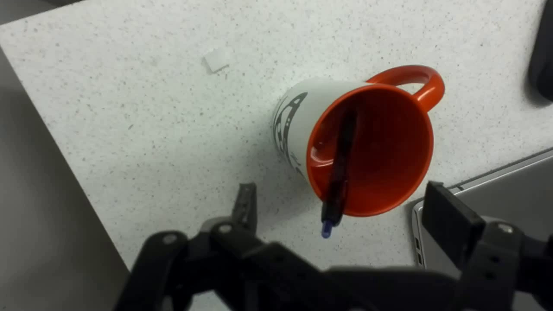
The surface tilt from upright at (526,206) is 88°.
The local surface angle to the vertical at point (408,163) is 5°.
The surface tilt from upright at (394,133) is 1°.
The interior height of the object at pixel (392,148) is 9 cm.
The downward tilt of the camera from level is 70°.
